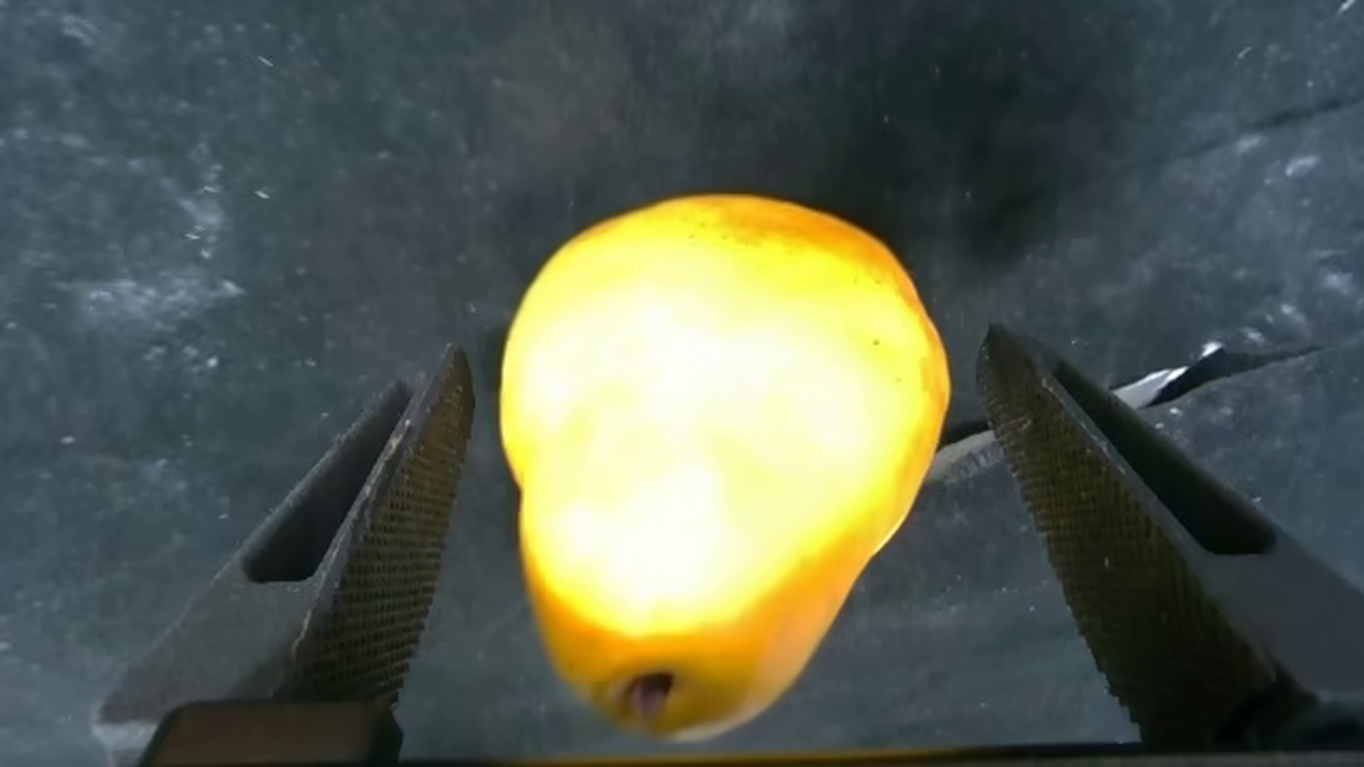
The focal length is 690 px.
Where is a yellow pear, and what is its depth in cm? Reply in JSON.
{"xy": [715, 461], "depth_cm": 7.3}
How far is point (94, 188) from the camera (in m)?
0.116
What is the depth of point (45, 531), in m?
0.149
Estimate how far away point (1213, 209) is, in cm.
13.6
